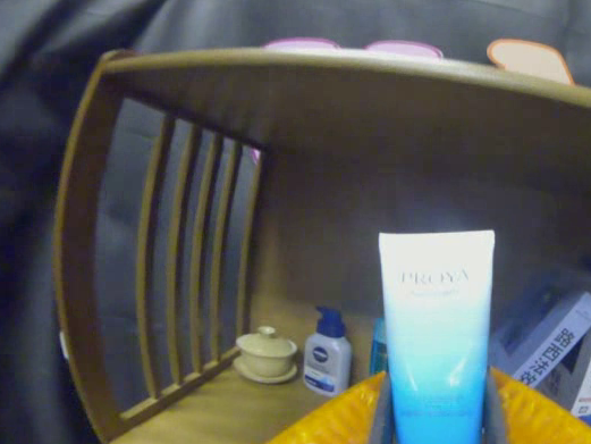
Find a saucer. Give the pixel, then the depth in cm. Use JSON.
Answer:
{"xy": [259, 379], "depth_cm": 47.1}

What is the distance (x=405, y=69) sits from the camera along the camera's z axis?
0.583 ft

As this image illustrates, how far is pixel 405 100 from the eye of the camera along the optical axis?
0.22m

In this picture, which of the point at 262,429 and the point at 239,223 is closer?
the point at 262,429

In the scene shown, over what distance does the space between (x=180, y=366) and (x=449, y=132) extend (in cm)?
41.1

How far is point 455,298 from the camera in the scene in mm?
110

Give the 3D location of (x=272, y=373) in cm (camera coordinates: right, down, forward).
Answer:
(-4.6, 23.1, 47.6)

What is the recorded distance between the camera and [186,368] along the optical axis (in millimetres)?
435

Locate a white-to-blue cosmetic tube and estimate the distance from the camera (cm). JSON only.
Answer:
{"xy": [437, 354], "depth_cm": 11.0}

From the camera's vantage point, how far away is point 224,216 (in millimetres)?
481

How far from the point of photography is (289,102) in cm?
28.2

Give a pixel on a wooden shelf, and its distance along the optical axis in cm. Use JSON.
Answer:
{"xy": [432, 116], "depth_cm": 24.5}

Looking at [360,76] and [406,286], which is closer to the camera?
[406,286]

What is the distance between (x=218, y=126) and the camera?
416 mm

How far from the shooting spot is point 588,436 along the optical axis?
5.8cm

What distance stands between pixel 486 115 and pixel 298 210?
371 mm

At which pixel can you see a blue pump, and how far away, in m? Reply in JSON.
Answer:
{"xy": [328, 352], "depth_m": 0.447}

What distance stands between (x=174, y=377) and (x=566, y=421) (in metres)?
0.43

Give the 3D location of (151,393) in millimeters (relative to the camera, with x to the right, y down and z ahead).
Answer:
(-183, 205, 354)

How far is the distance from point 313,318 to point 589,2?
0.83 meters

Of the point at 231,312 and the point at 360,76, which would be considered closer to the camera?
the point at 360,76
